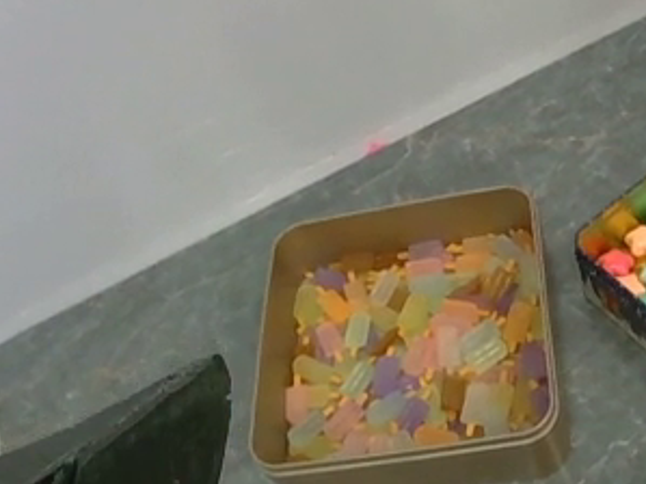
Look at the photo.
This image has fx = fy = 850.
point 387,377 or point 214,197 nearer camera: point 387,377
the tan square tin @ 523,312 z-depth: 21 inches
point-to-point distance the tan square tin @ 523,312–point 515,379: 2 inches
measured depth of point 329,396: 22 inches
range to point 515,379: 20 inches
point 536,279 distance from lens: 22 inches
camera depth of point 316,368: 23 inches
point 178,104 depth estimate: 25 inches
